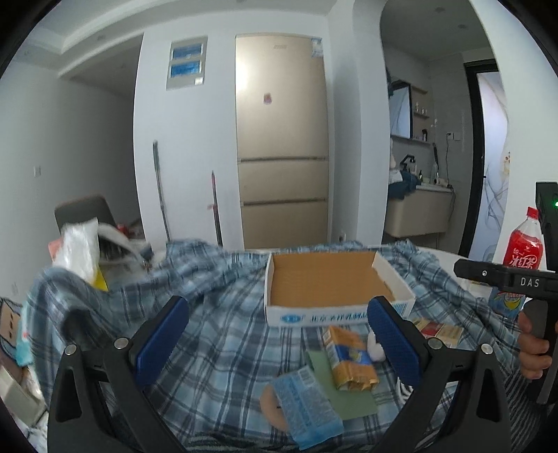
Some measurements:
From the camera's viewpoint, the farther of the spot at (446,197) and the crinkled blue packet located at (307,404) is the spot at (446,197).
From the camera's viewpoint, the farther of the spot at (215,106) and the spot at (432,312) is the spot at (215,106).
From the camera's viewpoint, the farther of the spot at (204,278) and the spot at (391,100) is the spot at (391,100).
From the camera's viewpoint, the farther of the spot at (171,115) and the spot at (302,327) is the spot at (171,115).
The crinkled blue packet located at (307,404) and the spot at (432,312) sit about twenty-nine centimetres from each other.
